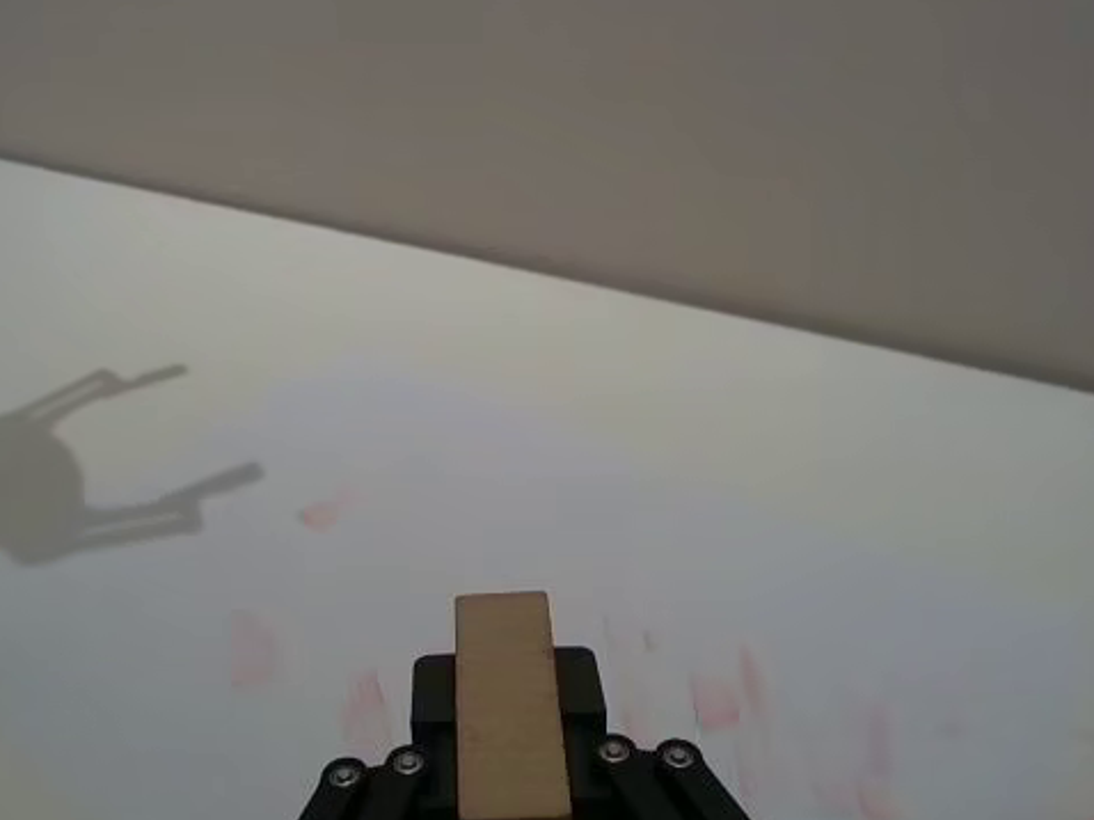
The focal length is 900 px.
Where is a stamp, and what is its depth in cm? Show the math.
Location: (506, 729)
Edges: (456, 731), (563, 726)
Apparent span = √((563 - 456)² + (731 - 726)²) = 107 px
True span ≈ 1.7 cm
Distance = focal length × true span / apparent span = 900 × 1.7 / 107 = 14.3 cm
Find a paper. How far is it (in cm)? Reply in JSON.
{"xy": [506, 472], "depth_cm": 32.2}
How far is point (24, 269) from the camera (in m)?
0.479
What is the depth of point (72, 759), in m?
0.243
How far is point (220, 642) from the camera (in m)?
0.270
